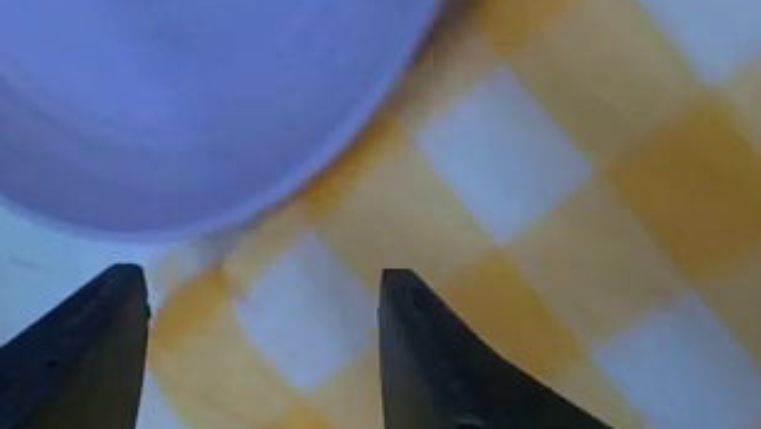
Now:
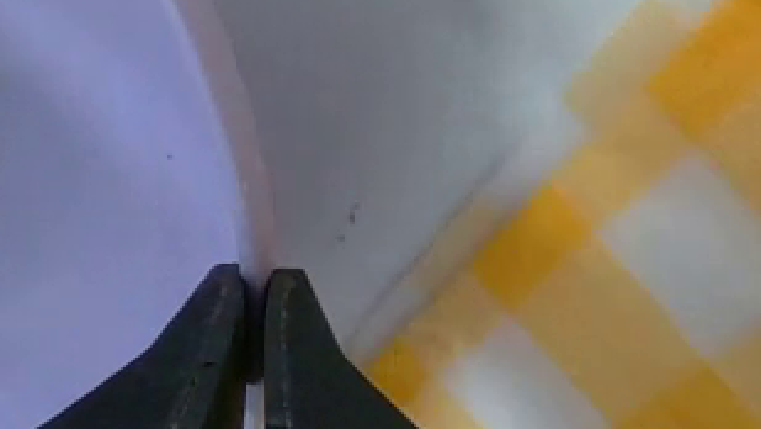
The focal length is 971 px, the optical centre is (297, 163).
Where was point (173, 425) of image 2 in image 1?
on the gripper
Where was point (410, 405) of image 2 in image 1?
[383, 167]
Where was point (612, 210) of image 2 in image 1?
out of view
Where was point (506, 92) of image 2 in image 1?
out of view
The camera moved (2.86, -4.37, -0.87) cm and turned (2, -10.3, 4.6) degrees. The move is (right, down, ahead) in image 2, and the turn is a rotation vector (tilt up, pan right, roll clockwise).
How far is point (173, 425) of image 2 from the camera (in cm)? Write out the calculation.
In image 1: it moves with the camera, so can't triangulate
Depth ≈ 8.4 cm
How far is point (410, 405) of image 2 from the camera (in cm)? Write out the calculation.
In image 1: (383, 167)
Lens distortion: small
With the camera's turn undone = (383, 167) rotated by (-2, 10.3, -4.6) degrees = (565, 187)
Parallax in y = 187 - 405 = -218 px
Pixels from centre = 187 - 163 = 24 px
Depth = (focal length * move down - pixels from centre * move ahead) / parallax = (971 * (-4.37) - 24 * (-0.87)) / (-218) = (-4243.27 - (-20.88)) / (-218) = -4222.39 / (-218) = 19.4 cm
